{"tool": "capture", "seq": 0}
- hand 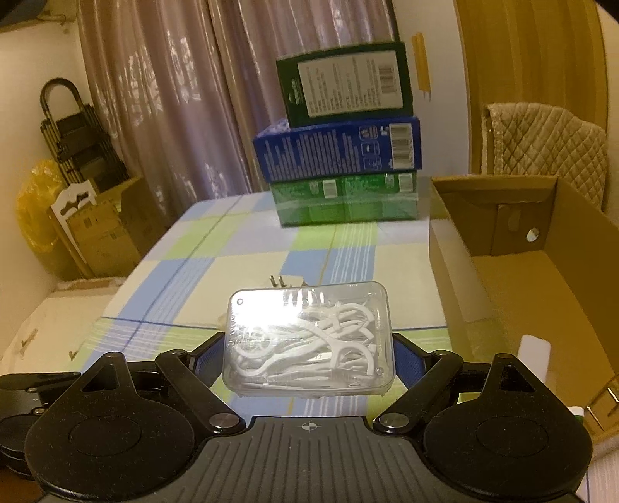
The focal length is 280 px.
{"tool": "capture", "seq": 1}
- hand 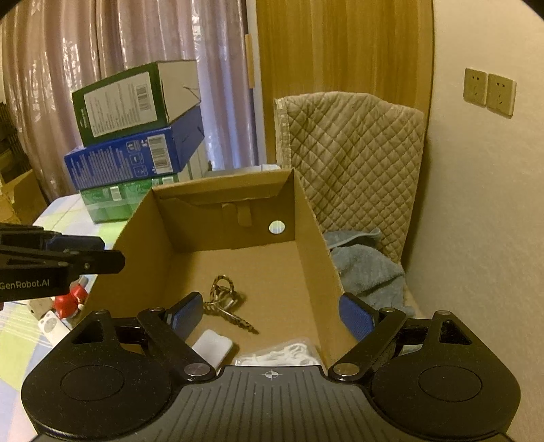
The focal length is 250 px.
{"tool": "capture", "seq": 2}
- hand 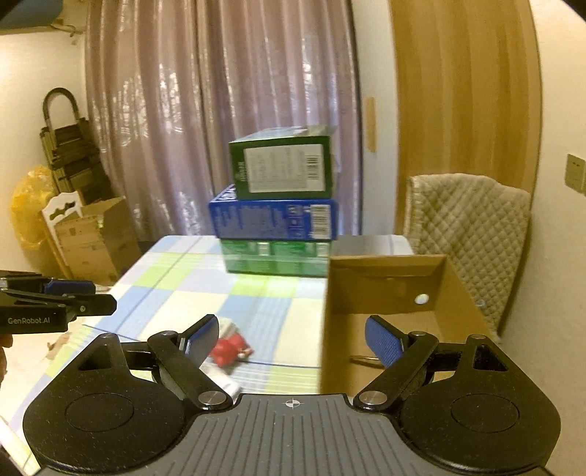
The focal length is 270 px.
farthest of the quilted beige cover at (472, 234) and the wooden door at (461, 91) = quilted beige cover
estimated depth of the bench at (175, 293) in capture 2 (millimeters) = 616
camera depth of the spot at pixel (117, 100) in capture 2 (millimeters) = 1387
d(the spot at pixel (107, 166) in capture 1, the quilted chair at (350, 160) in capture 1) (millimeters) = 569
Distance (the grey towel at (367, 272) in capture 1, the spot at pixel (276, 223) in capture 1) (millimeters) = 329
